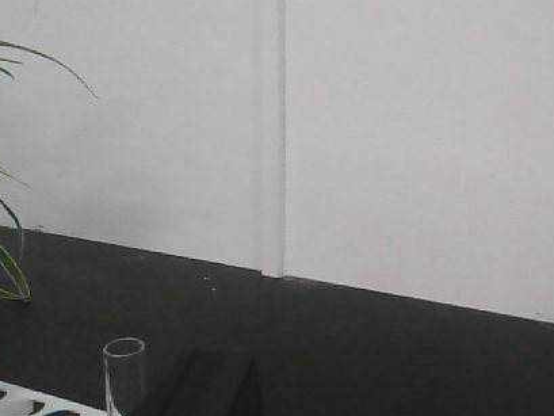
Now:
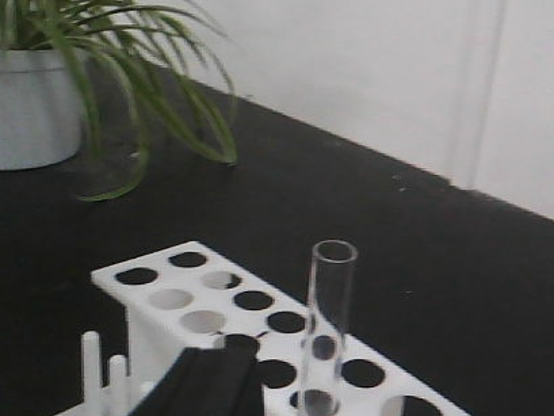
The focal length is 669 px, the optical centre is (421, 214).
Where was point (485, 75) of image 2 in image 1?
[274, 169]
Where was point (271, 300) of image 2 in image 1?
[76, 415]
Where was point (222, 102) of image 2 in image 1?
[9, 238]
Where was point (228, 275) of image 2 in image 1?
[29, 403]
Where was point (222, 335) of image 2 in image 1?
out of view
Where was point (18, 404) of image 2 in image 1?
out of view
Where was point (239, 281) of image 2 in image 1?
[41, 405]
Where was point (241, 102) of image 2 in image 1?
[31, 234]
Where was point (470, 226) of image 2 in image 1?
[283, 310]
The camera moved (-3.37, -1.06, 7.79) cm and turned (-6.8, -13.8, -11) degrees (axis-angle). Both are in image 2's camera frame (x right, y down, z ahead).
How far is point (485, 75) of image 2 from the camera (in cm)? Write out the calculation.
In image 1: (274, 169)
Lens distortion: small
With the camera's turn undone = (274, 169) rotated by (6.8, 13.8, 11) degrees = (454, 78)
Disparity in x = 454 − 485 = -31 px
Pixels from centre = 454 − 421 = 33 px
Depth = (focal length × move right − pixels from centre × move ahead) ÷ disparity = (669 × (-3.37) − 33 × 7.79) ÷ (-31) = (-2254.53 − 257.07) ÷ (-31) = -2511.6 ÷ (-31) = 81.0 cm
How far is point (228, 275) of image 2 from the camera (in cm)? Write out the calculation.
In image 1: (29, 403)
Lens distortion: small
With the camera's turn undone = (29, 403) rotated by (6.8, 13.8, 11) degrees = (209, 251)
Disparity in y = 251 − 275 = -24 px
Pixels from centre = 251 − 214 = 37 px
Depth = (focal length × move down − pixels from centre × move ahead) ÷ disparity = (669 × (-1.06) − 37 × 7.79) ÷ (-24) = (-709.14 − 288.23) ÷ (-24) = -997.37 ÷ (-24) = 41.6 cm
